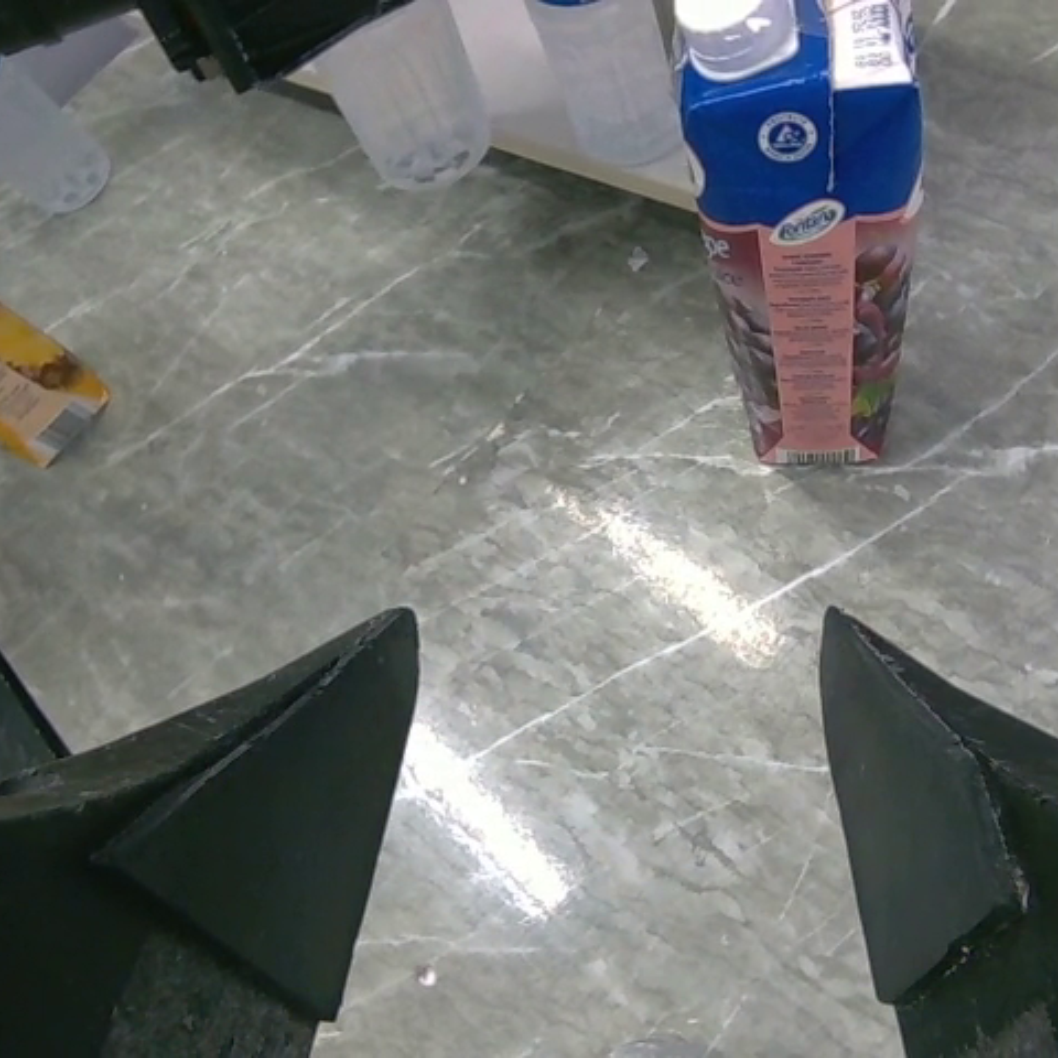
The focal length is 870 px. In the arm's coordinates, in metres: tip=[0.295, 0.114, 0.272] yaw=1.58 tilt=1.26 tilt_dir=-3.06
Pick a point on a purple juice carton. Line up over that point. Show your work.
Purple juice carton: at (801, 100)
Going straight down, the gripper lands at: (770, 777)
Error right in the image ≈ 0.038 m
Error up in the image ≈ 0.152 m
Image right, in the arm's axes = (cos(yaw), sin(yaw)) = (cos(1.58), sin(1.58)) = (-0.009, 1.000)
Image up, in the arm's axes = (-sin(yaw), cos(yaw)) = (-1.000, -0.009)
Move = error right × image right + error up × image up = 0.038 × (-0.009, 1.000) + 0.152 × (-1.000, -0.009) = (-0.152, 0.037) m
New position = tip + move = (0.295, 0.114) + (-0.152, 0.037) = (0.143, 0.151) m
Distance to move = √((-0.152)² + 0.037²) = 0.156 m
Lined up before the move (within 0.02 m)? 0.156 ≥ 0.02, so no
